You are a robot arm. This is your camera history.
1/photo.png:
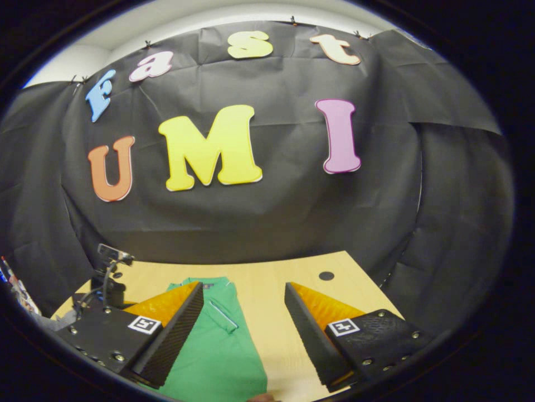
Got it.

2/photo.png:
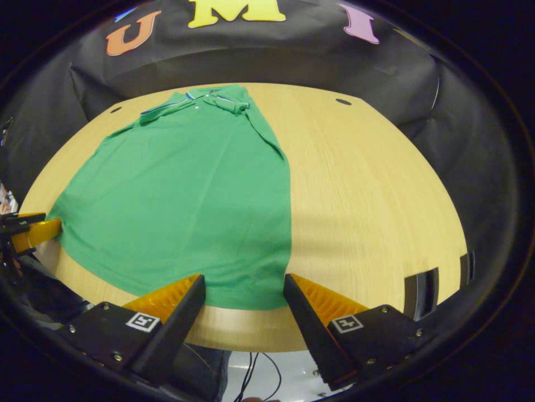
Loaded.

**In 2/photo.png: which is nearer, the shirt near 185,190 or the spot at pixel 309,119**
The shirt near 185,190.

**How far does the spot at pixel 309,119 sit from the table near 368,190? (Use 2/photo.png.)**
21.3 centimetres.

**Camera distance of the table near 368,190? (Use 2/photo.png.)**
21.9 centimetres.

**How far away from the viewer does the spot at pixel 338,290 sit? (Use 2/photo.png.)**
13.8 centimetres.

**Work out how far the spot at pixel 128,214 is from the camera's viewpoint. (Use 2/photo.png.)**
16.3 centimetres.

